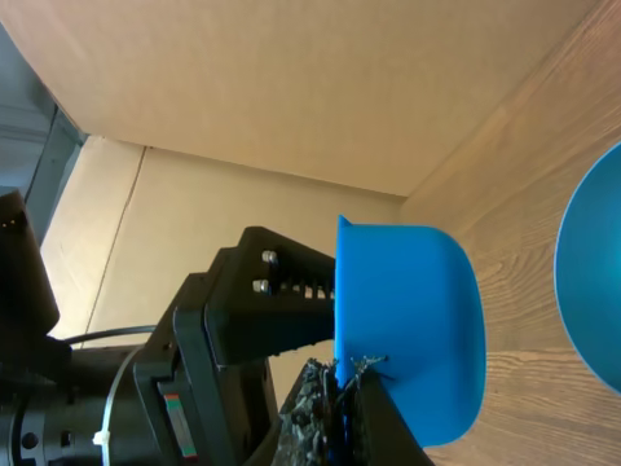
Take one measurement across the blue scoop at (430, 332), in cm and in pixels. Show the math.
Real size ≈ 3.9 cm
Opposite edges: (335, 332), (484, 332)
Size in the image = 484 − 335 = 149 px
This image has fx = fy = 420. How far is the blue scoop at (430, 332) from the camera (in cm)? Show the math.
Depth = focal length × real size / size in the image = 420 × 3.9 / 149 = 11.0 cm
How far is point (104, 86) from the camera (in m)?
0.673
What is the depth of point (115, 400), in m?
0.157
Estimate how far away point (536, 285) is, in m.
0.509
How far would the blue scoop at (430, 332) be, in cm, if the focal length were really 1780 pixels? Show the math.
Depth = focal length × real size / size in the image = 1780 × 3.9 / 149 = 46.6 cm
